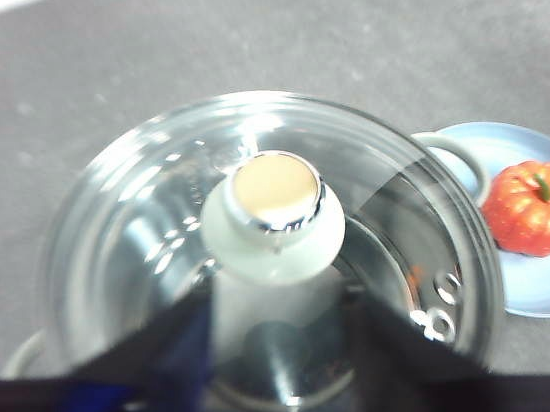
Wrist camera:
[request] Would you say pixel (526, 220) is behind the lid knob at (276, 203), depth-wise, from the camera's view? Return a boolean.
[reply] true
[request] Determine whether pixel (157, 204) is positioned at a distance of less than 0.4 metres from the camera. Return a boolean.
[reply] true
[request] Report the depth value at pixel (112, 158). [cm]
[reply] 28.2
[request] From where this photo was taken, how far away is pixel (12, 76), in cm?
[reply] 53.7
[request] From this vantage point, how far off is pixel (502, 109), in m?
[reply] 0.503
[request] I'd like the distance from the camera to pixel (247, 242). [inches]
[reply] 8.5
